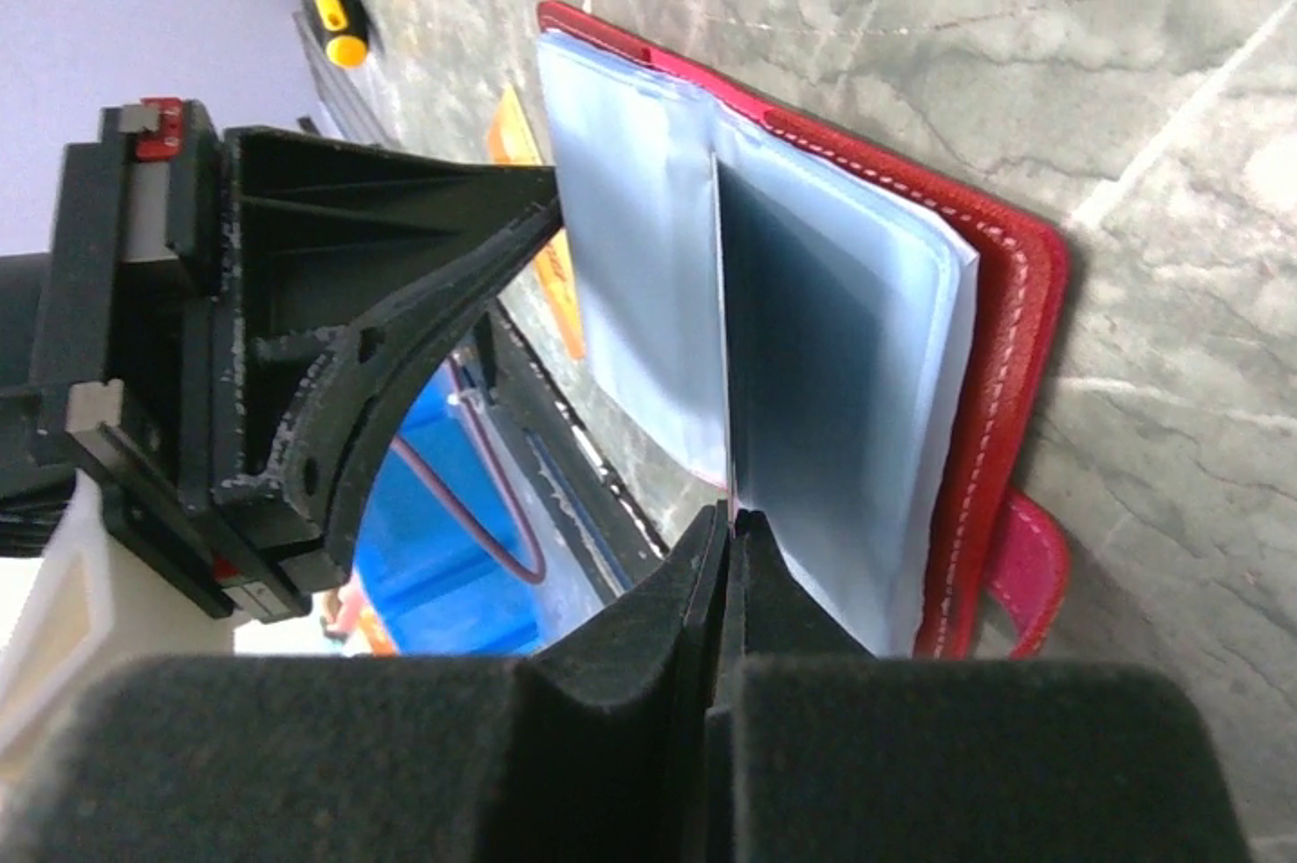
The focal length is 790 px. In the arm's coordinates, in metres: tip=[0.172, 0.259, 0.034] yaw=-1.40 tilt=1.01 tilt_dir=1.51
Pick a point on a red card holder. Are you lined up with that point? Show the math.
Red card holder: at (996, 538)
Spot straight below the gripper: (796, 495)
Error right in the picture ≈ 0.041 m
Error up in the picture ≈ 0.018 m (as if seen from straight overhead; perspective puts the point's pixel below the landing spot)
Picture right, in the arm's axes = (cos(yaw), sin(yaw)) = (cos(-1.40), sin(-1.40)) = (0.170, -0.985)
Picture up, in the arm's axes = (-sin(yaw), cos(yaw)) = (0.985, 0.170)
Move = error right × picture right + error up × picture up = 0.041 × (0.170, -0.985) + 0.018 × (0.985, 0.170) = (0.025, -0.037) m
Goal = tip + move = (0.172, 0.259) + (0.025, -0.037) = (0.197, 0.222) m
Length of the move = √(0.025² + (-0.037)²) = 0.045 m
Lined up (within 0.02 m)? 0.045 ≥ 0.02, so no
